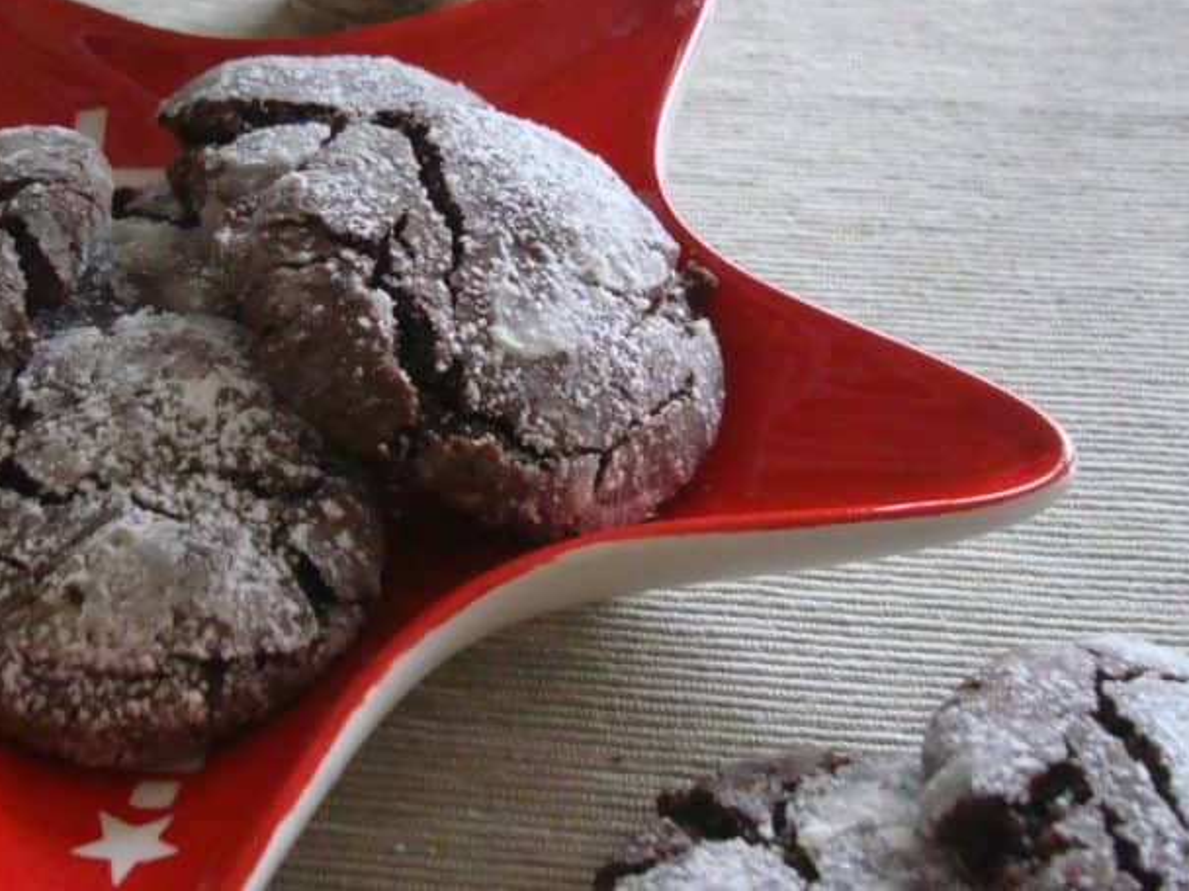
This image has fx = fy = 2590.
Measured end to end, the chocolate crinkle cookie at column 452, row 290 is approximately 6.9 centimeters.
Measured from the camera, the chocolate crinkle cookie at column 452, row 290 is 28.0 centimeters away.
In this image, the depth of the stack of cookies at column 223, row 385 is roughly 27.7 centimeters.
